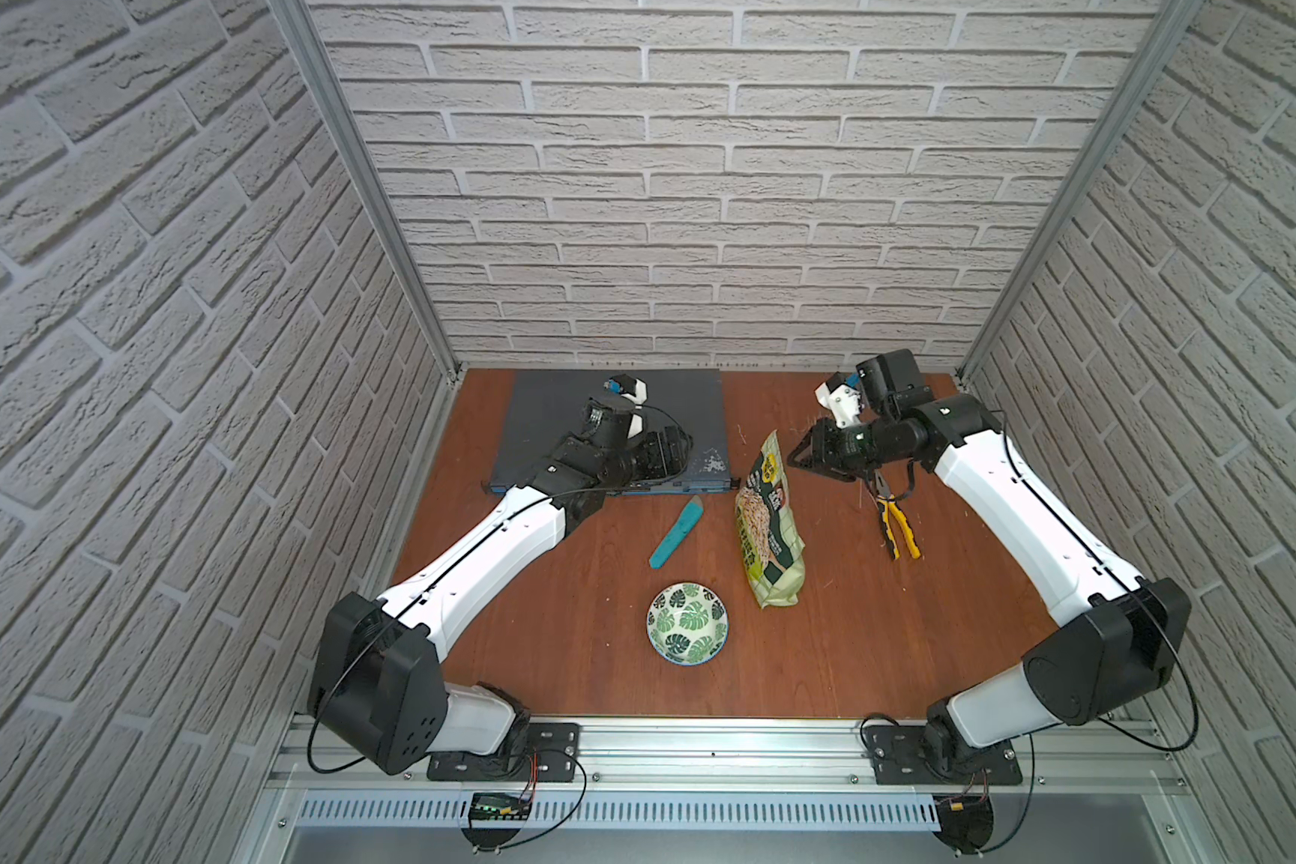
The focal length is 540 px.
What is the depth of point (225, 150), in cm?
64.4
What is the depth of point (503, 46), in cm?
77.9
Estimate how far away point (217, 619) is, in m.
0.643
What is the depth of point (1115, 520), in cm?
83.9
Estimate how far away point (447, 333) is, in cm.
119.9
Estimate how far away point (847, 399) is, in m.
0.746
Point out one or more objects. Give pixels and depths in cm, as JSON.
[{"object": "leaf pattern breakfast bowl", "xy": [686, 622], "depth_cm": 86.2}, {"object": "black round connector box", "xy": [967, 820], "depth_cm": 71.3}, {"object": "small green circuit board", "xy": [495, 807], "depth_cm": 73.0}]
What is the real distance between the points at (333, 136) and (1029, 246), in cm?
121.2
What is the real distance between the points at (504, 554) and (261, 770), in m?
0.572
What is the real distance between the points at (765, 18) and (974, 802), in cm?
109.7
